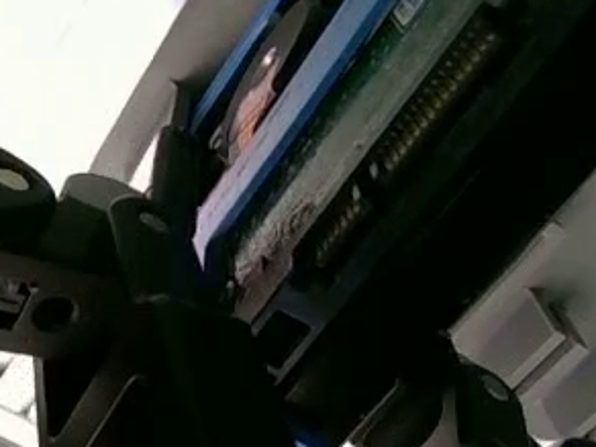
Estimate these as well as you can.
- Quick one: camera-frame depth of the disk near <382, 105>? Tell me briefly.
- The disk near <382, 105> sits 10.4cm from the camera.
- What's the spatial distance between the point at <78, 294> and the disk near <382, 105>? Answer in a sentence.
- The direct distance between the point at <78, 294> and the disk near <382, 105> works out to 4.6cm.
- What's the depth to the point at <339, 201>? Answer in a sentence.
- Along the camera's viewing axis, the point at <339, 201> is 10.1cm out.
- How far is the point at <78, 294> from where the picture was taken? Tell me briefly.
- The camera depth at the point at <78, 294> is 10.4cm.
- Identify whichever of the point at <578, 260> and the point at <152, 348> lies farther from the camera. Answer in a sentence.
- Between the point at <152, 348> and the point at <578, 260>, the one that lies farther from the camera is the point at <578, 260>.
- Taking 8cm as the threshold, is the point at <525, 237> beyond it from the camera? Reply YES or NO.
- YES
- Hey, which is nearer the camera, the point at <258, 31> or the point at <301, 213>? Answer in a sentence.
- Between the point at <258, 31> and the point at <301, 213>, the one that comes first in depth is the point at <301, 213>.
